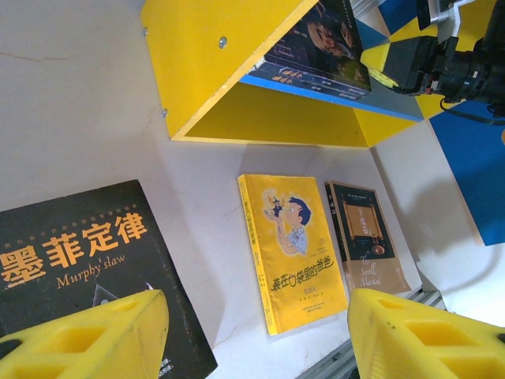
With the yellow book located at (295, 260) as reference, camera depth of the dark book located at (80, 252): closer.
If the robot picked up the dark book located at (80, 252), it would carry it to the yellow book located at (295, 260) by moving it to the right in the frame.
